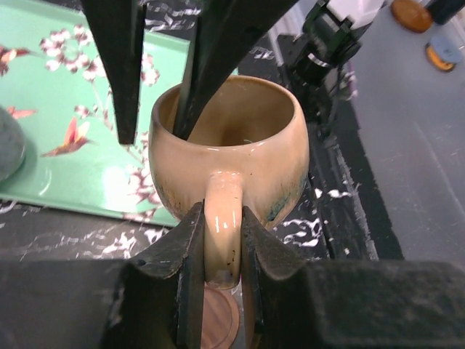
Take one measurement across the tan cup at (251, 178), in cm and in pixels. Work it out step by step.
Physical size ≈ 8.7 cm
Opposite edges: (158, 194), (308, 169)
Size in the image = √((308 - 158)² + (194 - 169)²) = 152 px
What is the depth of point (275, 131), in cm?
19.5
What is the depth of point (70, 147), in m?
0.374
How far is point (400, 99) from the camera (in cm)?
57.6
